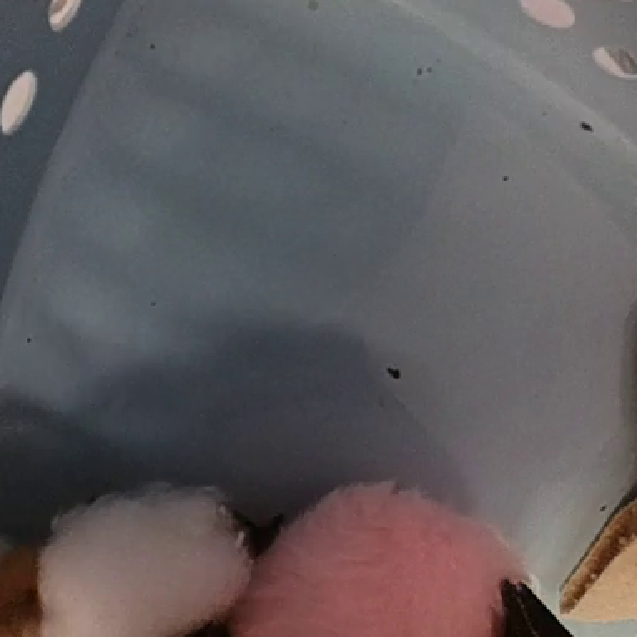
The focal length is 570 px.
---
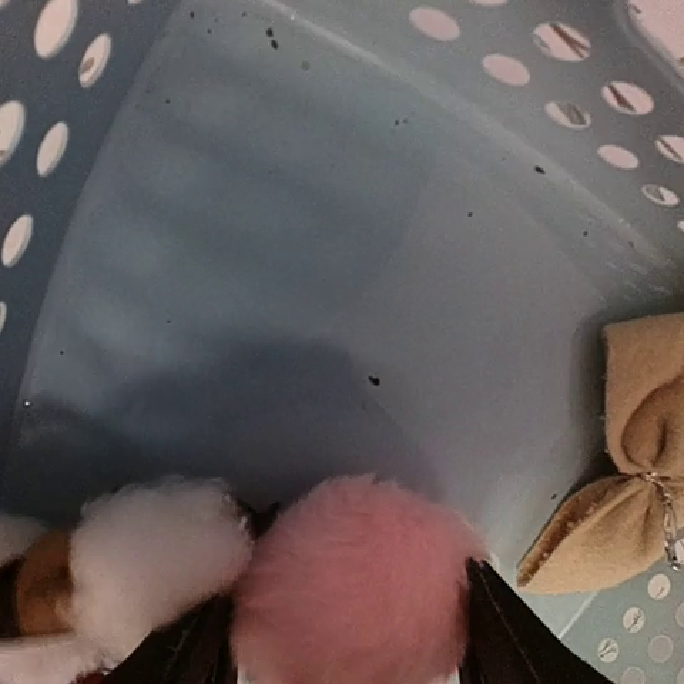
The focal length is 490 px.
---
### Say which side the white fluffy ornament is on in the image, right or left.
Left.

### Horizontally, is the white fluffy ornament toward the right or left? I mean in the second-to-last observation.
Left.

